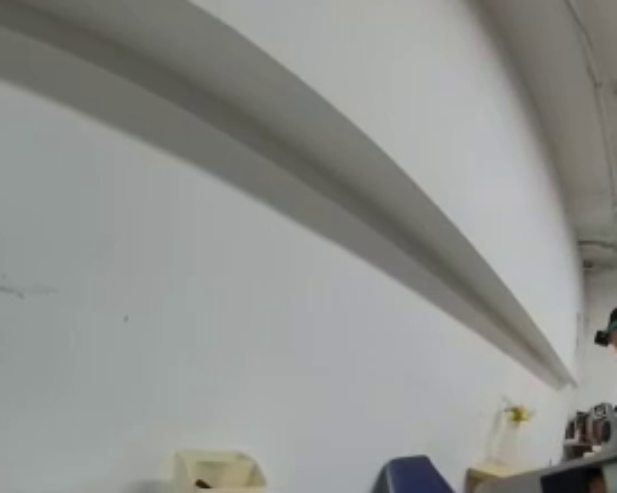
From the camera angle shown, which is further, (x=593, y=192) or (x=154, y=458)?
(x=593, y=192)

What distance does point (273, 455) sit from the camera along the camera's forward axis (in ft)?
1.90

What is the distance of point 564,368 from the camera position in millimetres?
2241

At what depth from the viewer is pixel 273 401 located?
604 millimetres

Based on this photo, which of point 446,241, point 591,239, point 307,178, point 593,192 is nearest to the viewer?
point 307,178

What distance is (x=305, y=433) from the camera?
2.106 feet

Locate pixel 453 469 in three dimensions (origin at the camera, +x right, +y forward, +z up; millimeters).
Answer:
(588, 1073, -836)

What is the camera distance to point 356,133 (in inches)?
26.09

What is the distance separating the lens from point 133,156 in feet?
1.71

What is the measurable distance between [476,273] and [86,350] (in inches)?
45.07

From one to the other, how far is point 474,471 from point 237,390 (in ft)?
4.08

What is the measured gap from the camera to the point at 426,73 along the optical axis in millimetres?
919

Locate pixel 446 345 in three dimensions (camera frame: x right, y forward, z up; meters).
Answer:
(0.489, 1.107, -0.328)

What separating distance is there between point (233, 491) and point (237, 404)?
0.670ft

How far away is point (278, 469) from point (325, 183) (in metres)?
0.63

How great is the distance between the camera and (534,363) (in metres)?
1.96

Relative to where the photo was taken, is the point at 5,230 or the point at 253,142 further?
the point at 253,142

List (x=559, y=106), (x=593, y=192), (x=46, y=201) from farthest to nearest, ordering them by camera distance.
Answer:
(x=593, y=192), (x=559, y=106), (x=46, y=201)

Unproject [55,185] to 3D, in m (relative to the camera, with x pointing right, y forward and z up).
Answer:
(-0.356, 0.431, 0.105)

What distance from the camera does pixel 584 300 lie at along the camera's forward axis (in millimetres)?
3440

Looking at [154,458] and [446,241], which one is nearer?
[154,458]

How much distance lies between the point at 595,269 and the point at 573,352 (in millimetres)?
1717

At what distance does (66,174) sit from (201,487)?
1.578 ft
